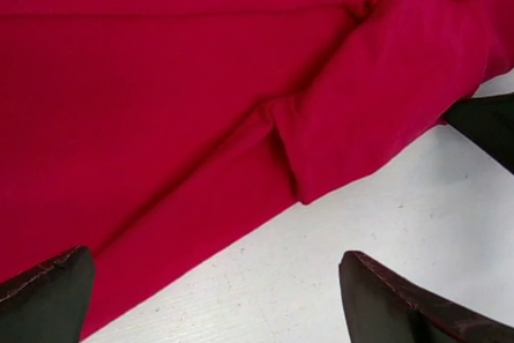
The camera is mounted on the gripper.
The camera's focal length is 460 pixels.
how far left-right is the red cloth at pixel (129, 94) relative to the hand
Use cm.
left by 4.6 cm

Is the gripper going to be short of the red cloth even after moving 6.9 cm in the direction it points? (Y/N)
Y

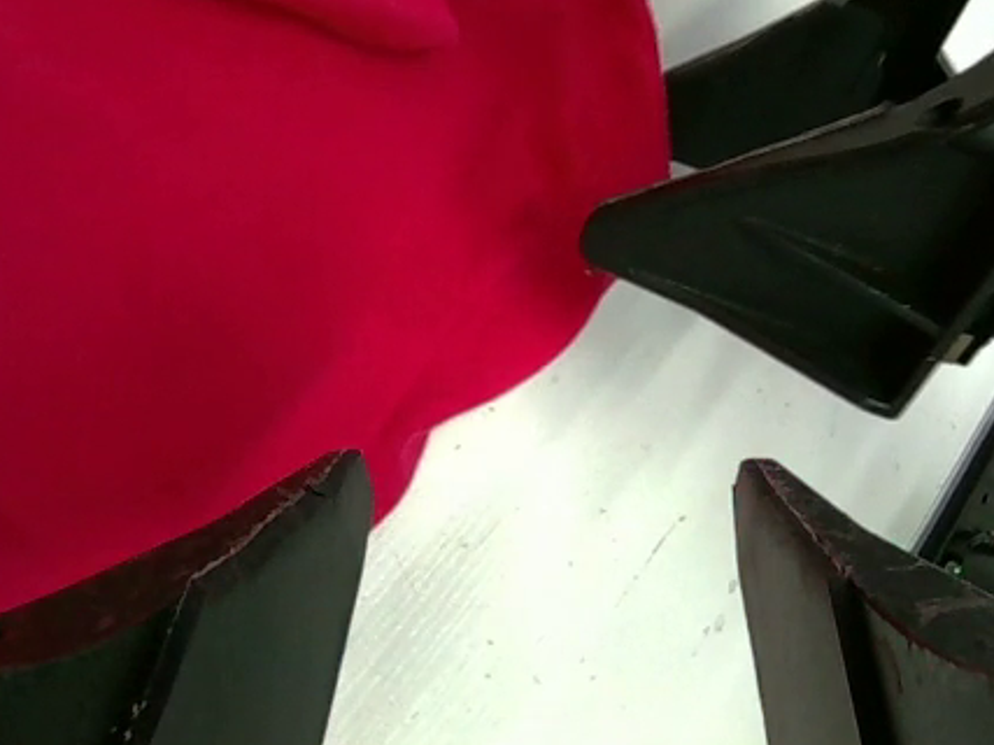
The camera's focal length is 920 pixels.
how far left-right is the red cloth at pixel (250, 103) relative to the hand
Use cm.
left by 6.2 cm

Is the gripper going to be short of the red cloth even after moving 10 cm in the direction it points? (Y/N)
N

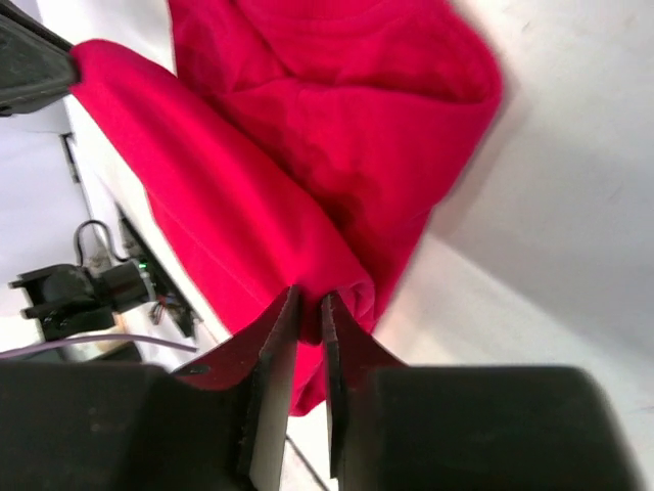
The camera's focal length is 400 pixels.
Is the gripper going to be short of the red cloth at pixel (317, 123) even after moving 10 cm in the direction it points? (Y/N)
N

